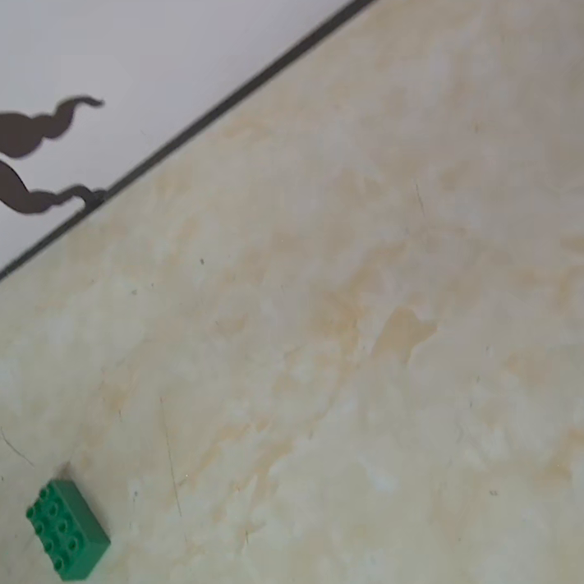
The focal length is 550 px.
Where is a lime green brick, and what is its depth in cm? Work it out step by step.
Location: (67, 530)
Endpoints: (42, 489), (91, 570)
Apparent size = sqrt((91 - 42)**2 + (570 - 489)**2) = 95 px
True size ~ 6.7 cm
Depth = focal length * true size / apparent size = 550 * 6.7 / 95 = 38.8 cm
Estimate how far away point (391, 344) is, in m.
0.344
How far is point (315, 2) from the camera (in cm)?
45.1
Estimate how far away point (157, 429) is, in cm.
40.5
